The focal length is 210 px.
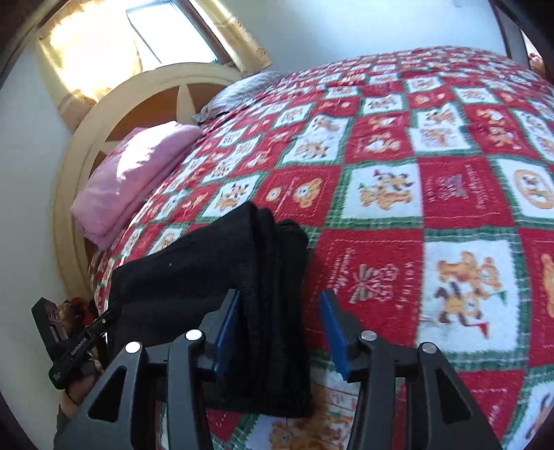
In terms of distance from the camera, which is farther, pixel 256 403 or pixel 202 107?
pixel 202 107

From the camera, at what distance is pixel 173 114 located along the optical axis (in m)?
1.036

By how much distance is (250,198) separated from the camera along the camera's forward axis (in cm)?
26.6

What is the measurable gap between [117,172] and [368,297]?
0.779 metres

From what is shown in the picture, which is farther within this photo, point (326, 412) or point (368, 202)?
point (368, 202)

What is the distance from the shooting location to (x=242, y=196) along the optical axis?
28.1 cm

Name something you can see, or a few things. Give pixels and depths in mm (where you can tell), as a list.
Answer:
- grey pillow (242, 90): 1014 mm
- cream headboard (104, 114)
- pants (263, 284): 133 mm

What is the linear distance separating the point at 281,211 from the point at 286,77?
4.468ft

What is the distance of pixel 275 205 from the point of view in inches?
9.28

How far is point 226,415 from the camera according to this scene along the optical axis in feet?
0.381

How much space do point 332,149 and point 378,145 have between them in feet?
0.211

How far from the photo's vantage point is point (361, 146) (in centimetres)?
24.1

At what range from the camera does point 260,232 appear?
0.153 metres

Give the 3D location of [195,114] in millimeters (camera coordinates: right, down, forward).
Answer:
(-552, -814, 1157)

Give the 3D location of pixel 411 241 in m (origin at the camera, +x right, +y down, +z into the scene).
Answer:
(0.099, 0.002, 0.138)

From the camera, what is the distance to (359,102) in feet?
1.105

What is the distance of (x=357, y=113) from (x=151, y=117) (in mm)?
1168

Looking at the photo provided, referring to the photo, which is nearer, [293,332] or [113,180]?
[293,332]
